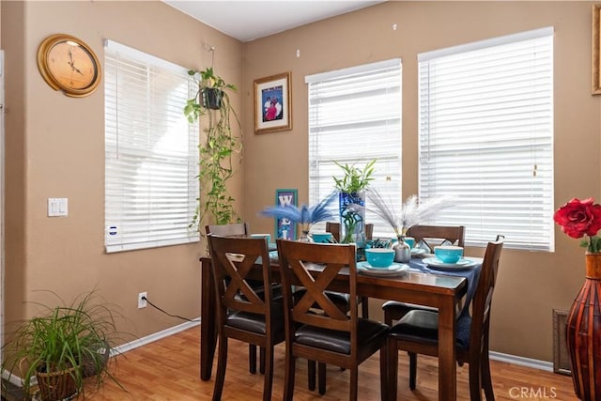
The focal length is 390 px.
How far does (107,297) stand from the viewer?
2.81 m

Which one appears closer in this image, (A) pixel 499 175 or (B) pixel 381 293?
(B) pixel 381 293

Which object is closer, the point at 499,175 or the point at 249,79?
the point at 499,175

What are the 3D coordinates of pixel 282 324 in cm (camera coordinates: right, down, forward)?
(-10, 67, 210)

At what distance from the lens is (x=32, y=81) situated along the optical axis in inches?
93.1

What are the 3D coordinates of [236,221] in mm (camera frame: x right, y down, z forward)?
(-640, 206, 3861)

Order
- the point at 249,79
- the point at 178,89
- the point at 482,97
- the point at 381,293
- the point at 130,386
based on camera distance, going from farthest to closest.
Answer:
the point at 249,79
the point at 178,89
the point at 482,97
the point at 130,386
the point at 381,293

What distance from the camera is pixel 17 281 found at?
93.2 inches

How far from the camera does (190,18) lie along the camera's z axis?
11.2ft

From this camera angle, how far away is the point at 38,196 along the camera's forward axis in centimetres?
240

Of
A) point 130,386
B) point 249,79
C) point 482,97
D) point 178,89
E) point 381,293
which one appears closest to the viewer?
point 381,293

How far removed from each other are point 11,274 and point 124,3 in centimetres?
205

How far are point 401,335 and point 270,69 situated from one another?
2.84 m

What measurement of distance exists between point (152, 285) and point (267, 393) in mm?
1551

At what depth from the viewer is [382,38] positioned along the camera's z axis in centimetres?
319

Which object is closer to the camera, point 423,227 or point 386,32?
point 423,227

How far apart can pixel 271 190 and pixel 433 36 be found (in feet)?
6.36

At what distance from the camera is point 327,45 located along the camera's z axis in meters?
3.47

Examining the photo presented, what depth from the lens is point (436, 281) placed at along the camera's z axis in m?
1.71

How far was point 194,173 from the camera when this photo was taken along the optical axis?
3.49m

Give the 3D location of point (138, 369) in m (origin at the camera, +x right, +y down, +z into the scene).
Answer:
(-1.09, 1.14, 2.61)

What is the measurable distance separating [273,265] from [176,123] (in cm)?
185

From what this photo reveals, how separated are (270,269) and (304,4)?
234cm
